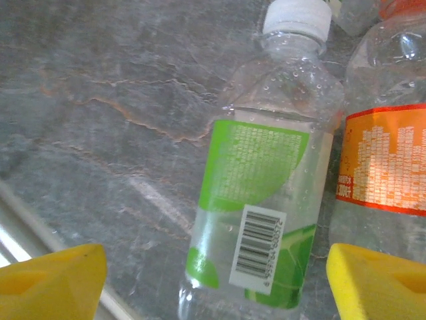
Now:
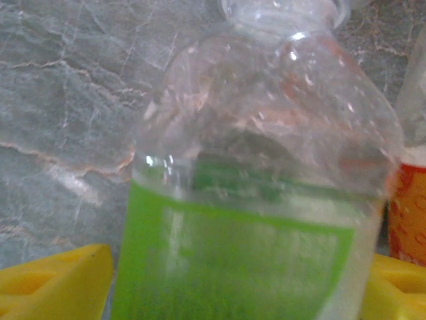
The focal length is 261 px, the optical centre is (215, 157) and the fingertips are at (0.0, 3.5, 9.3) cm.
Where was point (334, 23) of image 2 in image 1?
[319, 52]
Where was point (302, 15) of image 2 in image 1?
[300, 48]
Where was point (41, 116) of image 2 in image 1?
[161, 108]
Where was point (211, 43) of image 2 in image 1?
[253, 62]
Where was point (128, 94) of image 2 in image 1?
[208, 95]
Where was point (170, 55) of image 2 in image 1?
[232, 72]
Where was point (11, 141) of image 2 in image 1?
[144, 122]
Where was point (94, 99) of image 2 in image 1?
[189, 98]
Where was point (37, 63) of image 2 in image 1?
[161, 80]
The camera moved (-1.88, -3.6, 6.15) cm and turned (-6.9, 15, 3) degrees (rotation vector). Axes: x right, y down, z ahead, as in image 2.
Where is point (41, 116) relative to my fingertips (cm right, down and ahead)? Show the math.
Match in image 1: (161, 108)
Lens distortion: small
With the camera's turn undone = (161, 108) rotated by (6.9, -15, -3) degrees = (77, 73)
Parallax in y = 73 − 116 = -43 px
Pixels from centre = 73 − 157 = -84 px
Depth = (focal length × move down − pixels from centre × move ahead) ÷ parallax = (261 × (-3.6) − (-84) × 6.15) ÷ (-43) = (-939.6 − (-516.6)) ÷ (-43) = -423 ÷ (-43) = 9.8 cm
Right of the camera = (x − centre x) × depth ÷ focal length = (41 − 215) × 9.8 ÷ 261 = -6.5 cm
Down from the camera = (y − centre y) × depth ÷ focal length = (116 − 157) × 9.8 ÷ 261 = -1.5 cm
Offset = (right, down, depth) − fingertips = (-6.5, -1.5, 9.8) − (0.0, 3.5, 9.3) = (-6.5, -5.0, 0.5) cm
If I closed now, would that point be between the fingertips? no
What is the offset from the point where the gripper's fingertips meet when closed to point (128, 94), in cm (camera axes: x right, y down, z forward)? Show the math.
Match in image 1: (208, 95)
Lens distortion: small
With the camera's turn undone = (208, 95) rotated by (6.9, -15, -3) degrees = (131, 59)
Parallax in y = 59 − 94 = -35 px
Pixels from centre = 59 − 157 = -98 px
Depth = (focal length × move down − pixels from centre × move ahead) ÷ parallax = (261 × (-3.6) − (-98) × 6.15) ÷ (-35) = (-939.6 − (-602.7)) ÷ (-35) = -336.9 ÷ (-35) = 9.6 cm
Right of the camera = (x − centre x) × depth ÷ focal length = (128 − 215) × 9.6 ÷ 261 = -3.2 cm
Down from the camera = (y − centre y) × depth ÷ focal length = (94 − 157) × 9.6 ÷ 261 = -2.3 cm
Offset = (right, down, depth) − fingertips = (-3.2, -2.3, 9.6) − (0.0, 3.5, 9.3) = (-3.2, -5.8, 0.3) cm
If I closed now, would that point be between the fingertips? no
